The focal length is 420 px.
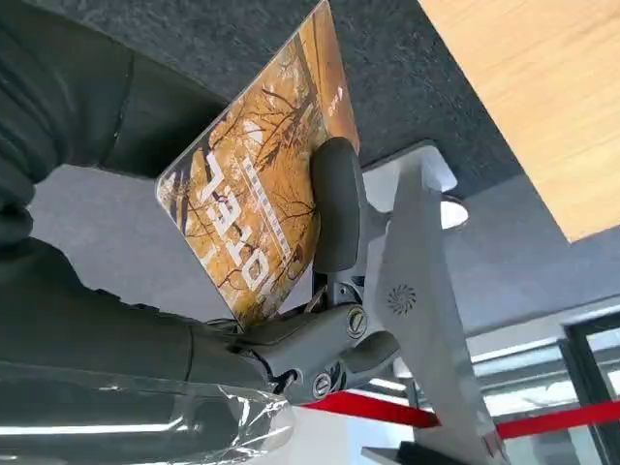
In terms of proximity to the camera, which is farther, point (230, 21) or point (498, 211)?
point (498, 211)

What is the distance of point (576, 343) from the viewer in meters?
3.04

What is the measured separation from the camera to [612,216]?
0.45 metres

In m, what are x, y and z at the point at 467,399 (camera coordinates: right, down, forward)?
(0.403, 0.428, 1.051)

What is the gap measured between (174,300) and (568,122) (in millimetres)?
2233

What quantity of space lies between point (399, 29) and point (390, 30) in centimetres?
2.2

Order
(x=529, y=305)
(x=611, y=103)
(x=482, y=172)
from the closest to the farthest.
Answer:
(x=611, y=103) < (x=482, y=172) < (x=529, y=305)

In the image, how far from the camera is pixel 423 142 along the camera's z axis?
1.38 m

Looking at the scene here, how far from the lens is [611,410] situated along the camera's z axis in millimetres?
1146

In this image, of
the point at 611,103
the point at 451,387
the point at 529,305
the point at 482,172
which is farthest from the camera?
the point at 529,305

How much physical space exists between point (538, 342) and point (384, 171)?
2.54m

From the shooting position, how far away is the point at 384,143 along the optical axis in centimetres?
139.4

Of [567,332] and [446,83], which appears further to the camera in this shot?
[567,332]

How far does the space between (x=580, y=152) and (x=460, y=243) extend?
5.691ft

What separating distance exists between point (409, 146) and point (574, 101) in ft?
3.68

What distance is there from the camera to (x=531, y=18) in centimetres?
25.3

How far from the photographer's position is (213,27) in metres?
1.08

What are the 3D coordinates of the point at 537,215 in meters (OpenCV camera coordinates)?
(1.016, -0.076, 1.829)

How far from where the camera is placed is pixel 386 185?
1512 mm

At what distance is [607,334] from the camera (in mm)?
2977

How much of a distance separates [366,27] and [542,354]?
3.25m

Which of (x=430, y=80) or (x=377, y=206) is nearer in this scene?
(x=430, y=80)

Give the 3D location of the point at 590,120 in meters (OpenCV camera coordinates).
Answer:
(0.228, -0.091, 0.331)
